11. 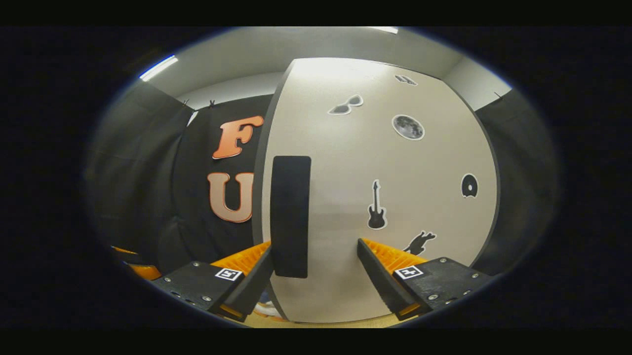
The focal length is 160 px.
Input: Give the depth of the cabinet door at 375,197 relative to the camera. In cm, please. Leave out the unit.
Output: 15.7
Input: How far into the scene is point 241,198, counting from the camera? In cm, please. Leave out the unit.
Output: 56.8
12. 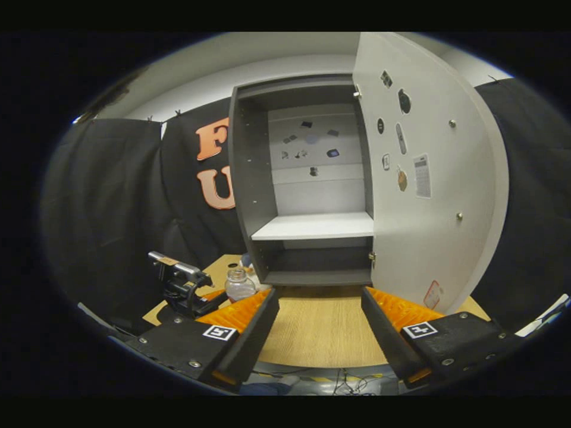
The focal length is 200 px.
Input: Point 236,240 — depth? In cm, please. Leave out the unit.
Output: 71.1
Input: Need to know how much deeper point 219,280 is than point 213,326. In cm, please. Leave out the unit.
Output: 40.3
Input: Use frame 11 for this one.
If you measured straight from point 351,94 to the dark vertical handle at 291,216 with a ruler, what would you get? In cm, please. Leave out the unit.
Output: 19.5
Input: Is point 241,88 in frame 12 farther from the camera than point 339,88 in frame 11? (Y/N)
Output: Y.
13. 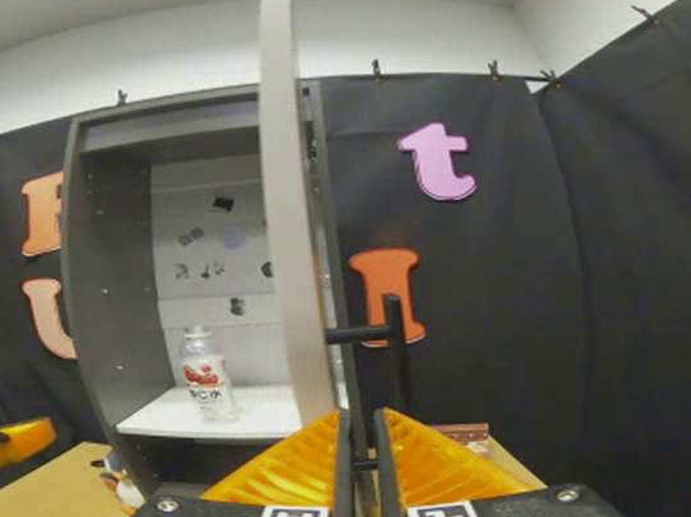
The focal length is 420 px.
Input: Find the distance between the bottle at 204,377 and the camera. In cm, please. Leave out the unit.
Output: 29.5
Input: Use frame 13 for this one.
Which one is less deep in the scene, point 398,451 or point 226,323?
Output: point 398,451
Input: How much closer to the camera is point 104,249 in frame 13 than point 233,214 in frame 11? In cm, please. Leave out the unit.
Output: 22.7
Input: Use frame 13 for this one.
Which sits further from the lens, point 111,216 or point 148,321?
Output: point 148,321
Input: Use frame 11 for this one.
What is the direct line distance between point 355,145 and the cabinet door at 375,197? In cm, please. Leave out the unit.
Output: 6.8
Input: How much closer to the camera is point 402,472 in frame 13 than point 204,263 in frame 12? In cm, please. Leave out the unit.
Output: 62.5
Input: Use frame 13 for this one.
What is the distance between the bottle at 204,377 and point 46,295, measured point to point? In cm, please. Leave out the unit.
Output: 49.4
